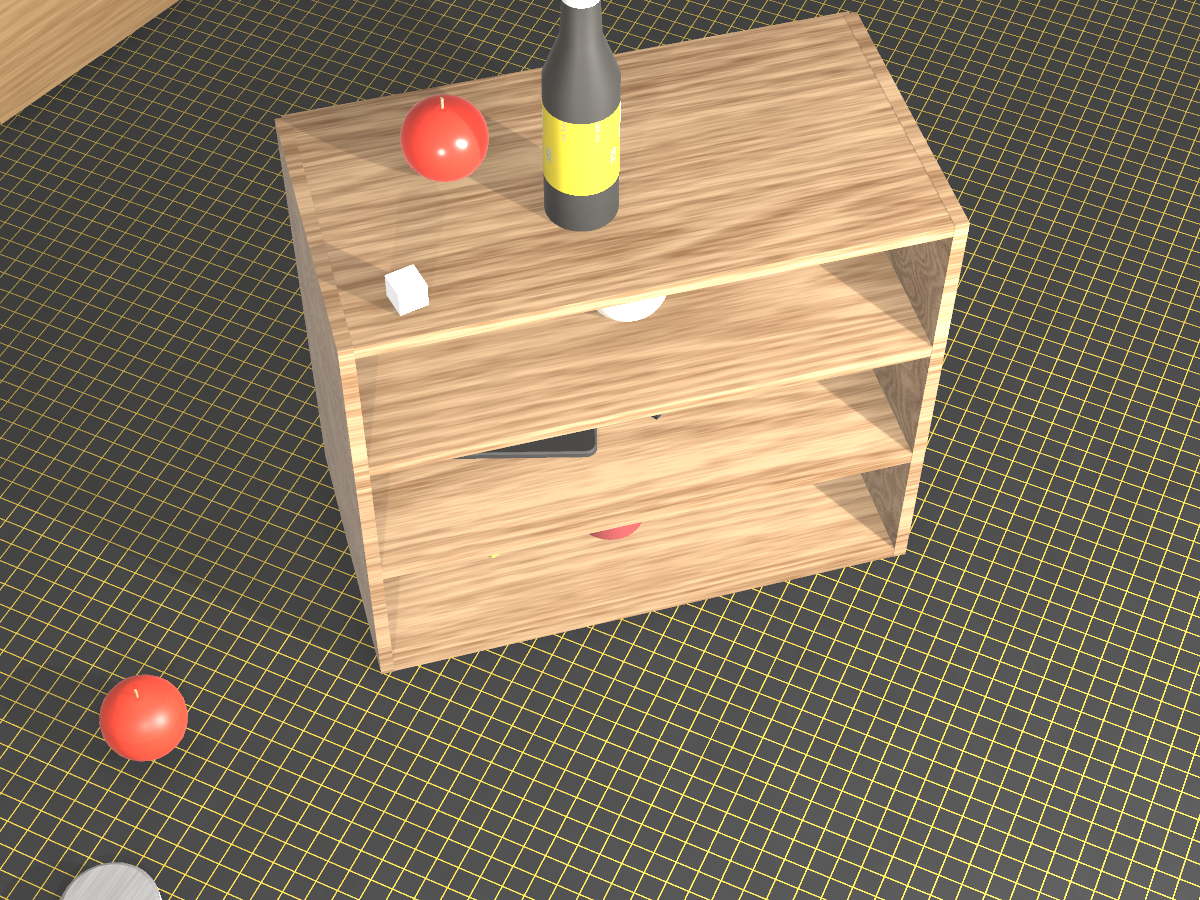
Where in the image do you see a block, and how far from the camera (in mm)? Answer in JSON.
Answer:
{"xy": [406, 290], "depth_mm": 1656}

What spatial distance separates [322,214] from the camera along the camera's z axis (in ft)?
5.708

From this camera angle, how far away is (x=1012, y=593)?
2060mm

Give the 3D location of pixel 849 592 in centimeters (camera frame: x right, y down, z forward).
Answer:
(23.6, 13.5, 206.0)

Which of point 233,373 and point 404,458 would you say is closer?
point 404,458

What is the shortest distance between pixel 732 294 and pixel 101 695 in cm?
67.9

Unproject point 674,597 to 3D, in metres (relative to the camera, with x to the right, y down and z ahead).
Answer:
(0.070, 0.138, 2.041)

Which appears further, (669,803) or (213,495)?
(213,495)

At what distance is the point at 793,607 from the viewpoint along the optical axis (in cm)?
204.9

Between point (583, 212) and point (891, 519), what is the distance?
522 mm

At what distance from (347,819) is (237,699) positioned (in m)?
0.164

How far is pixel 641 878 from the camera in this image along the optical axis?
1.873 meters

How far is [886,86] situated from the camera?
1.836 m

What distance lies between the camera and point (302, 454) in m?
2.161

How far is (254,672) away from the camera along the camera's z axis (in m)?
2.001

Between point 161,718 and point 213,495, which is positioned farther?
point 213,495

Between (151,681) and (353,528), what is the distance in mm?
221

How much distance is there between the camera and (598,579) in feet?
6.736
